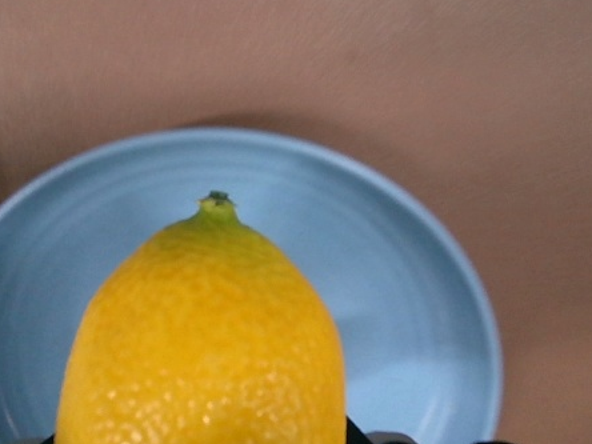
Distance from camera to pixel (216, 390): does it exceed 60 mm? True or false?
True

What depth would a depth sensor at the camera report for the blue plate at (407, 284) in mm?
182

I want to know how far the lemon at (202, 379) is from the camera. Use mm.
88

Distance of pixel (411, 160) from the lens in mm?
185

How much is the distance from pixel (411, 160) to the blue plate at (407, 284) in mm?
43

